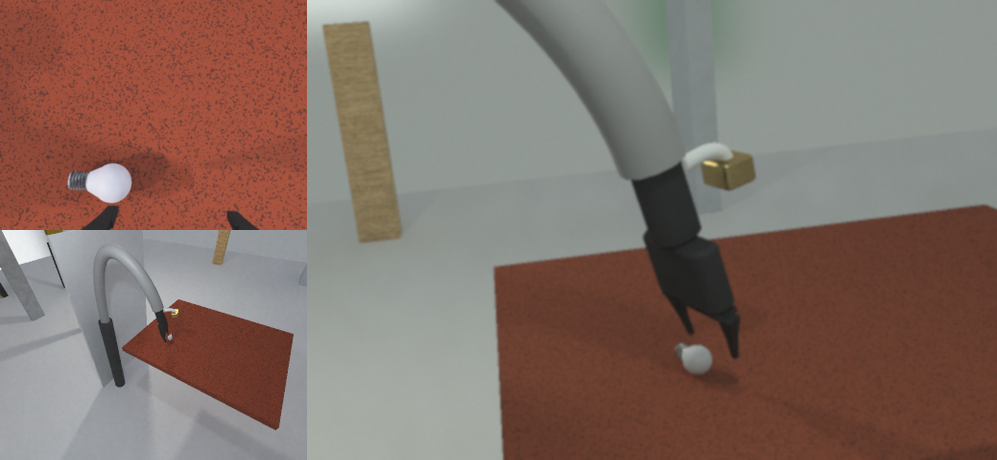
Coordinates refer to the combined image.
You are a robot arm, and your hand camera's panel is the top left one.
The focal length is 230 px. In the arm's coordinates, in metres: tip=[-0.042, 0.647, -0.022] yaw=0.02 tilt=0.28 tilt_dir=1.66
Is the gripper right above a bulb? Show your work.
Bulb: at (103, 182)
Where the gripper would land: (169, 196)
Gap right in the image ≈ -0.046 m
Gap up in the image ≈ 0.012 m
Image right, in the arm's axes = (cos(yaw), sin(yaw)) = (cos(0.02), sin(0.02)) = (1.000, 0.020)
Image up, in the arm's axes = (-sin(yaw), cos(yaw)) = (-0.020, 1.000)
Move = gap right * image right + gap up * image up = -0.046 * (1.000, 0.020) + 0.012 * (-0.020, 1.000) = (-0.046, 0.011) m
Target = tip + move = (-0.042, 0.647) + (-0.046, 0.011) = (-0.088, 0.658) m
Distance to move = sqrt((-0.046)^2 + 0.011^2) = 0.047 m
Lined up (within 0.02 m)? 0.047 >= 0.02, so no
